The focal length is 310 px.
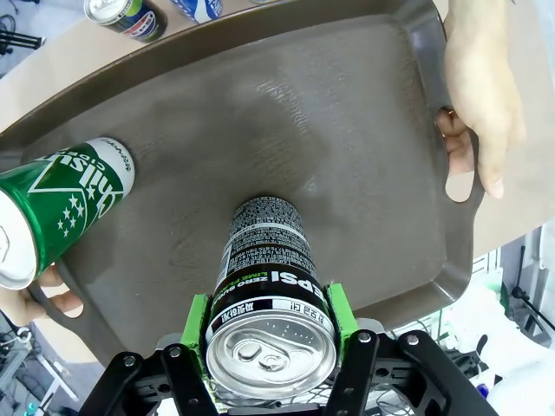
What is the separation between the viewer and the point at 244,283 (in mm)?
122

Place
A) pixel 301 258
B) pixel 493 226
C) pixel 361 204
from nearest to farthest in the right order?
pixel 301 258
pixel 361 204
pixel 493 226

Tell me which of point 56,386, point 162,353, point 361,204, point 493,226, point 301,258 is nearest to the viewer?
point 162,353

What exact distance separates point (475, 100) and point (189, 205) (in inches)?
8.56

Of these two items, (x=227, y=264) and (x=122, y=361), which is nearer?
(x=122, y=361)

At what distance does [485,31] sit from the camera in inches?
5.72

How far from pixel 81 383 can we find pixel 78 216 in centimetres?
255.7

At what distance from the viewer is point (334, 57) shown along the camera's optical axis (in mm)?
208

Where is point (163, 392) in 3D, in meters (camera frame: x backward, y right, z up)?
(-0.097, -0.041, -0.066)

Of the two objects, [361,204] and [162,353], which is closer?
[162,353]

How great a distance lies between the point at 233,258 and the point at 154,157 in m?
0.12

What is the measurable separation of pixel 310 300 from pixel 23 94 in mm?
549

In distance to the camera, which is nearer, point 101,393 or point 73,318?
point 101,393

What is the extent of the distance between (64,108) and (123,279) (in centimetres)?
15.5

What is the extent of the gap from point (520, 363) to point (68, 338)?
0.97 m

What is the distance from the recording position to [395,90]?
0.723 feet

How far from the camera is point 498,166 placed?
7.29 inches

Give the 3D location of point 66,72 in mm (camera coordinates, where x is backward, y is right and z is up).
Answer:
(-370, -318, 211)

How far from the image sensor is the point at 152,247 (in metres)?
0.25

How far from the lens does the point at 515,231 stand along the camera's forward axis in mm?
498

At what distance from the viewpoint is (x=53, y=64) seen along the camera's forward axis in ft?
1.19

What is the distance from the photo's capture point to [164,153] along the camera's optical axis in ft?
0.73

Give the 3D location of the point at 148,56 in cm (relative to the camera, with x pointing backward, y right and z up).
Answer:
(-17.0, -7.9, 9.7)
